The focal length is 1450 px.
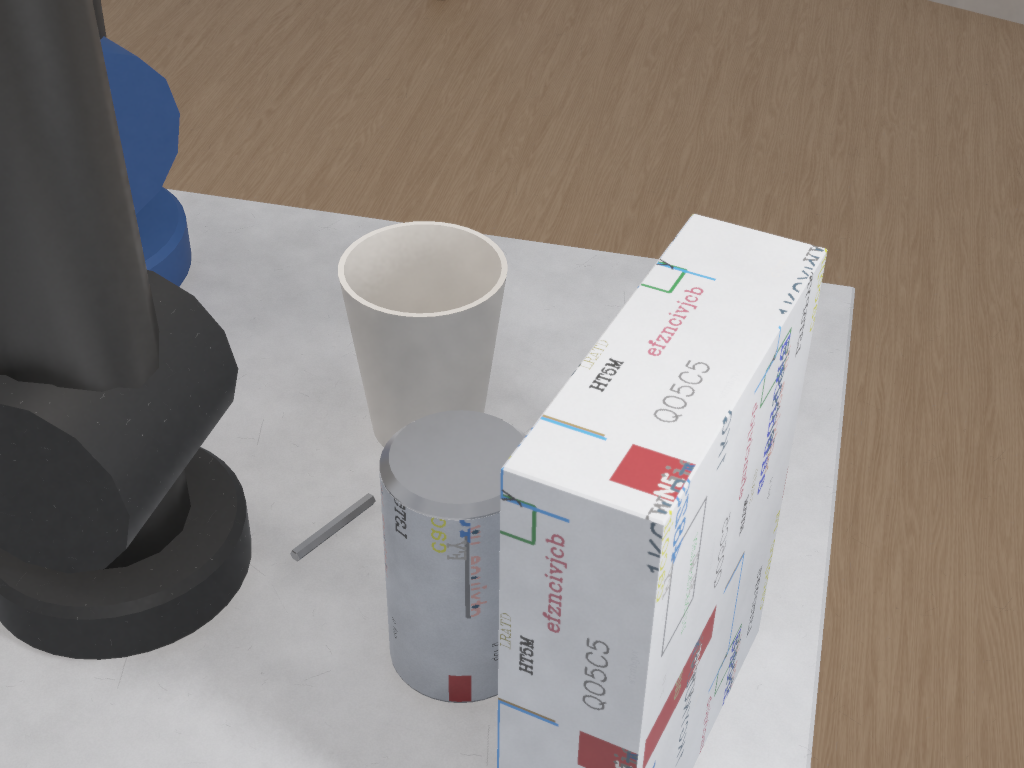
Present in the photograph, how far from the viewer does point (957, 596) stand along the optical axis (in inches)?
66.57

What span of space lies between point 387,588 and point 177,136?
343 millimetres

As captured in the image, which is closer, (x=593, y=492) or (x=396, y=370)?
(x=593, y=492)

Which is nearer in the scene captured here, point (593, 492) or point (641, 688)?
point (593, 492)

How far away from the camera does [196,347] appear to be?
0.650 meters

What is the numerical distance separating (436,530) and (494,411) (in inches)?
9.25

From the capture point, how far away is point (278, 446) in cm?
78.2

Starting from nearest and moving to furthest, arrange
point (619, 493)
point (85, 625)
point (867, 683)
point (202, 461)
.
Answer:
point (619, 493) → point (85, 625) → point (202, 461) → point (867, 683)

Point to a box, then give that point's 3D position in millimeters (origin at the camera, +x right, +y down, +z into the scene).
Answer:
[653, 508], at (43, 37, 435)

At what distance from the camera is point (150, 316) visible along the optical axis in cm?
61.6

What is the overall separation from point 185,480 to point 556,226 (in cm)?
166.2

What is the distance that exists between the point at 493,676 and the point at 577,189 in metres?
1.814

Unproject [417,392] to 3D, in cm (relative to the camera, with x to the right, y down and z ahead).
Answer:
(-4.8, 0.4, 73.7)

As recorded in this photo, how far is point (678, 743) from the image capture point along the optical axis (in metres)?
0.569

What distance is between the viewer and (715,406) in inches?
18.63

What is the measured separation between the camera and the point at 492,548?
1.925 ft

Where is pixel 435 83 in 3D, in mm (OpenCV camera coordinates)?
(-142, -556, 2677)

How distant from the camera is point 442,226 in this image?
763mm
